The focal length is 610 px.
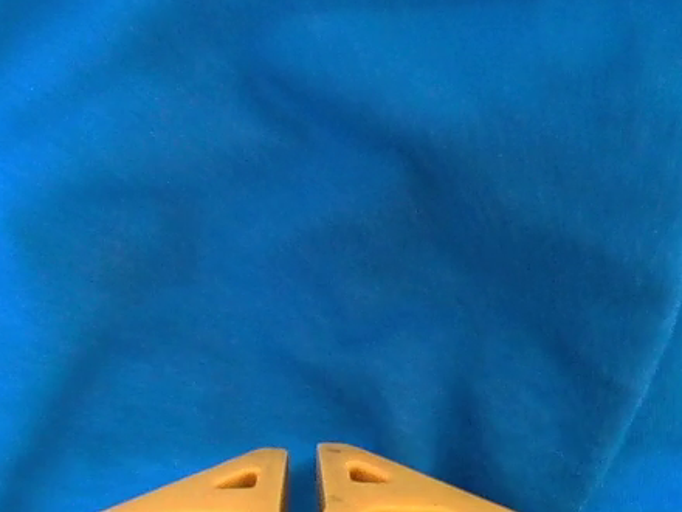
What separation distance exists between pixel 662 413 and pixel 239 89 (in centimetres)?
9.1

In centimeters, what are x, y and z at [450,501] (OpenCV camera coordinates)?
(1.3, 2.9, 7.4)

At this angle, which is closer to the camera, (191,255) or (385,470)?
(385,470)

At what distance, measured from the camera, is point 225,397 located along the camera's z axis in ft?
0.352

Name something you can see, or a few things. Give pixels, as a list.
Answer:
- t-shirt (298, 165)

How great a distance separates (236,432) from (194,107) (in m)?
0.057

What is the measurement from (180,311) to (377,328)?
0.112ft

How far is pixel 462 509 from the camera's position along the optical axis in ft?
0.238

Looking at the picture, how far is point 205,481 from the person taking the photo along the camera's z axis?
0.078 metres

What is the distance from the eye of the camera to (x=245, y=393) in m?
0.107

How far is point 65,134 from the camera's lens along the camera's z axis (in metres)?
0.096

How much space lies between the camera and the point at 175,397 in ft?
0.352

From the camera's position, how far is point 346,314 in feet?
0.340

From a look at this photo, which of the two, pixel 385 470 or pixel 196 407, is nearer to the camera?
pixel 385 470

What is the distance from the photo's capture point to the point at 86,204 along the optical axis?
0.099m

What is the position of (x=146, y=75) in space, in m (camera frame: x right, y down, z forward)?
(-0.031, -0.029, 0.096)

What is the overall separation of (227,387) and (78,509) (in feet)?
0.124
